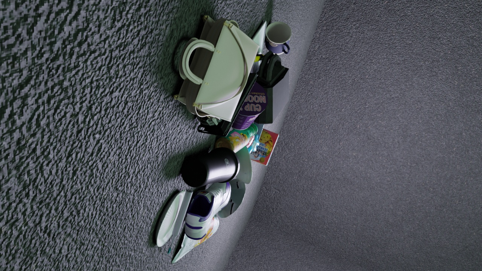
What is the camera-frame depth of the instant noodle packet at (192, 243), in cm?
123.3
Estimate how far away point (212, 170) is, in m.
0.89
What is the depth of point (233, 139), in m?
1.11
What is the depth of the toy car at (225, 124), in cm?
83.0
